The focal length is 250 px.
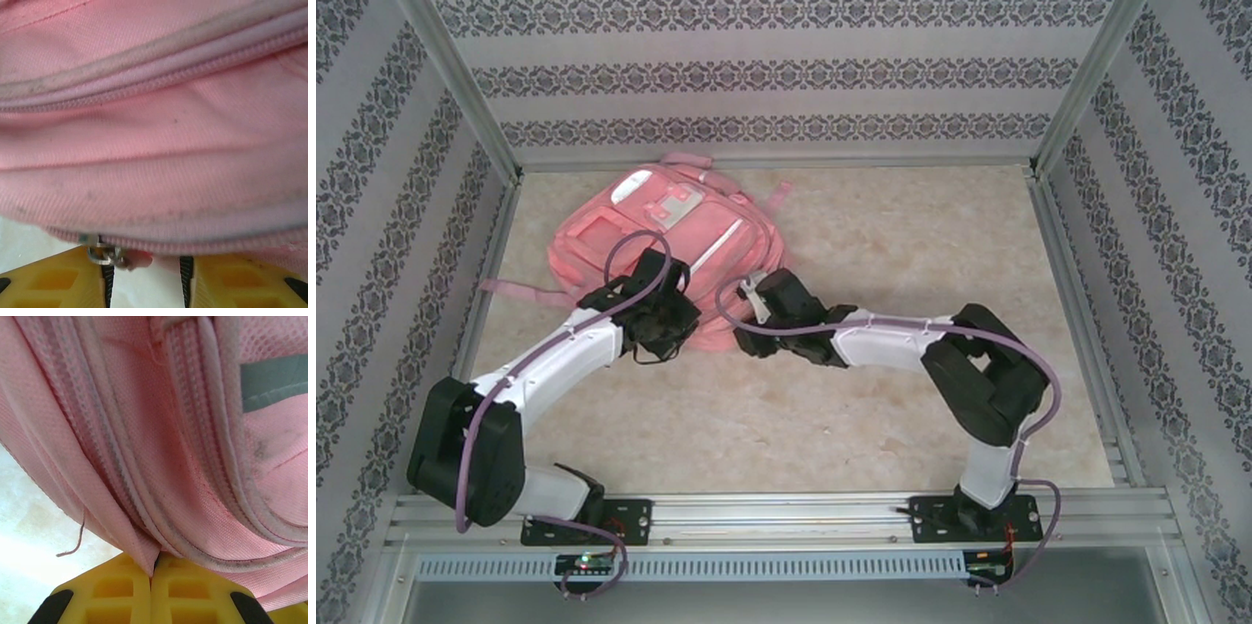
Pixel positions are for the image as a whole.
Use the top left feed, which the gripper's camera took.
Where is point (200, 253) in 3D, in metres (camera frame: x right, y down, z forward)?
(0.014, 0.030, 0.075)

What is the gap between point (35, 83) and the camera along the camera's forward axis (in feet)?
0.31

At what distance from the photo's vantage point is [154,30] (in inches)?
3.61

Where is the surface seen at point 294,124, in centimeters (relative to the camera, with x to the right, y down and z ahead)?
(4.6, -1.0, 8.4)

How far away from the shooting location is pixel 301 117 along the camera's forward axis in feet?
0.28

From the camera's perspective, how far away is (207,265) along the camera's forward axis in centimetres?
7.1

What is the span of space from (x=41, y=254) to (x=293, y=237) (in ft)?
0.46

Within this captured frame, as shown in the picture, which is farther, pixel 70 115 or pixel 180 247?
pixel 70 115

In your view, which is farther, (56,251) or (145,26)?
(56,251)

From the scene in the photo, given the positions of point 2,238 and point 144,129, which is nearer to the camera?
point 144,129

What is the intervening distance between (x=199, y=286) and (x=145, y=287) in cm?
8.4

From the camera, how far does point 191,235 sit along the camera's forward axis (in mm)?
74

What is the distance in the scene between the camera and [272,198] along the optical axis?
7.5 centimetres

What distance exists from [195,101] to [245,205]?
0.04 m

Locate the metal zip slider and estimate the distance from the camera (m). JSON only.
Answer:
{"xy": [100, 254], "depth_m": 0.076}

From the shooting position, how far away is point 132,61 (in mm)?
91

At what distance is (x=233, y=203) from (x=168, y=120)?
1.38 inches

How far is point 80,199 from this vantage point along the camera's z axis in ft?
0.24
